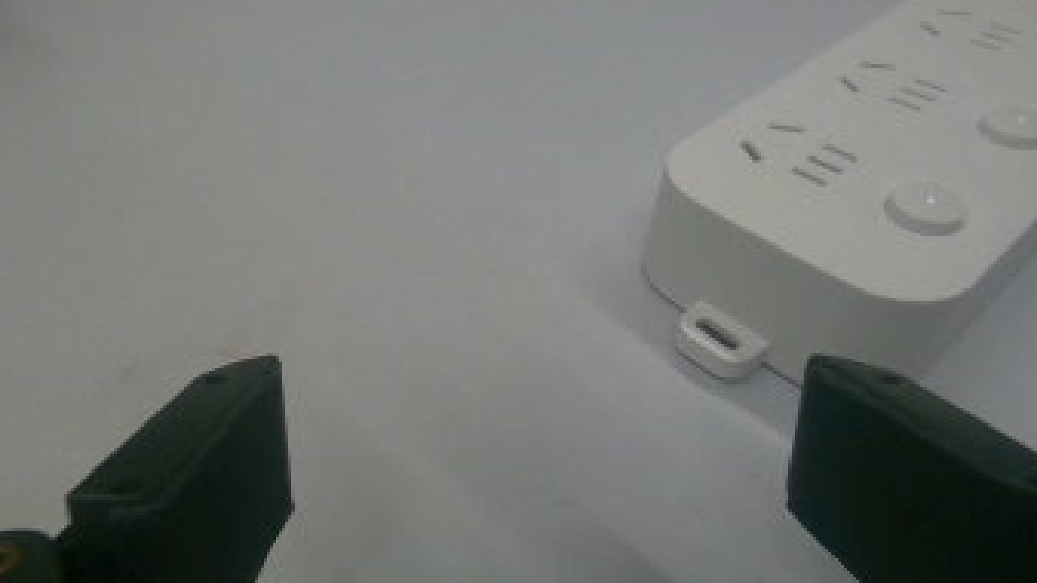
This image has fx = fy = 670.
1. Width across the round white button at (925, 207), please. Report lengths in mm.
15 millimetres
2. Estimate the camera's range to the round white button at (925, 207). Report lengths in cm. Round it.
13 centimetres
